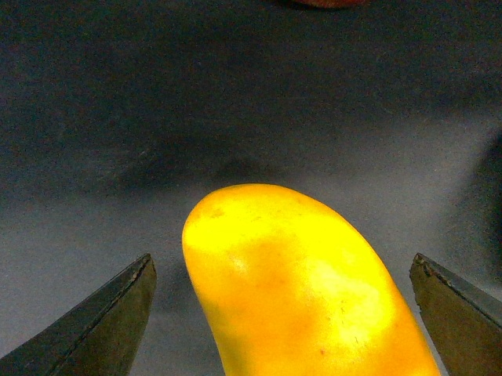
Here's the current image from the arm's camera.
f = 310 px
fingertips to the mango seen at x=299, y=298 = 2.1 cm
